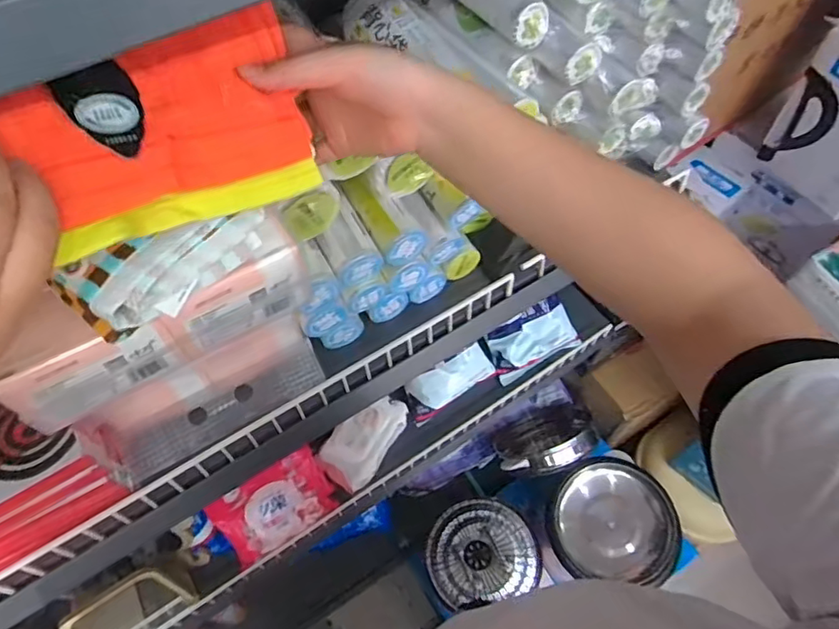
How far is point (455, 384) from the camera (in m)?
0.965
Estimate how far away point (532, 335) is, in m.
1.000
